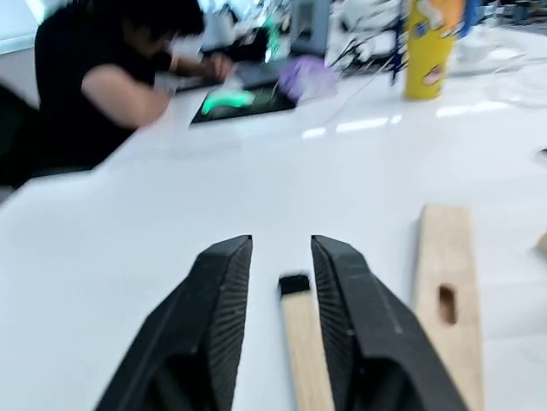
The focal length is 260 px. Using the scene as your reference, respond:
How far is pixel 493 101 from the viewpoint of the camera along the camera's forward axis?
451 millimetres

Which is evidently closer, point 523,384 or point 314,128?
point 523,384

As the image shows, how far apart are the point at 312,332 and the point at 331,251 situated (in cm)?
11.2

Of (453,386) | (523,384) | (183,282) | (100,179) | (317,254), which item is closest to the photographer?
(453,386)

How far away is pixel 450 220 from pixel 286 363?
17.3 cm

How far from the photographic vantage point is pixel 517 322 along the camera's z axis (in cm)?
16.2

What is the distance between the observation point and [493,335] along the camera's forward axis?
15.7 centimetres

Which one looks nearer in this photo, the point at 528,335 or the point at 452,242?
the point at 528,335

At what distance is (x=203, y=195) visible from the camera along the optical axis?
1.136 ft

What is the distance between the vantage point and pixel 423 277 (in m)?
0.18

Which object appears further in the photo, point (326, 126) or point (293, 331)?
point (326, 126)

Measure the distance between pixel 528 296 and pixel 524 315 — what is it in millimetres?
18

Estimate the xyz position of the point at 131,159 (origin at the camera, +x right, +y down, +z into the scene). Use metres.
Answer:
(-0.253, -0.082, 0.483)

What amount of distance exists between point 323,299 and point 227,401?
0.04 meters

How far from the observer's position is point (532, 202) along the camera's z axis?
0.799 ft

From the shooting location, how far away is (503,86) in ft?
1.65

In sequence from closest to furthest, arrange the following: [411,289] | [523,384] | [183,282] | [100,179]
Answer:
1. [183,282]
2. [523,384]
3. [411,289]
4. [100,179]

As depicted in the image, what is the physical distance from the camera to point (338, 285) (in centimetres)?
6.5

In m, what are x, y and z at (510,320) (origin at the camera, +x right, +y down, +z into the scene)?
(0.156, 0.075, 0.164)

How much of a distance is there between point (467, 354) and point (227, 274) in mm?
150

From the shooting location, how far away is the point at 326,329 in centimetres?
7.6

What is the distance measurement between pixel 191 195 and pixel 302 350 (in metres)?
0.25

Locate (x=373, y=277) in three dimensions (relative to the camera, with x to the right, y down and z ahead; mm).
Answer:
(26, 19, 66)
